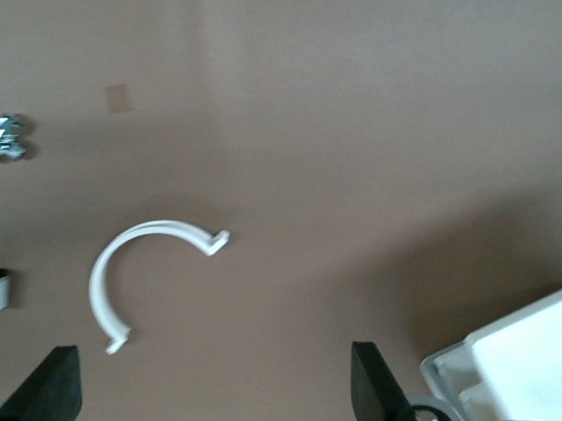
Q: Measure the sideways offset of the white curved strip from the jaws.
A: Just about 3.4cm to the left.
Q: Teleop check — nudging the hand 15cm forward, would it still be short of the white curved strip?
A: yes
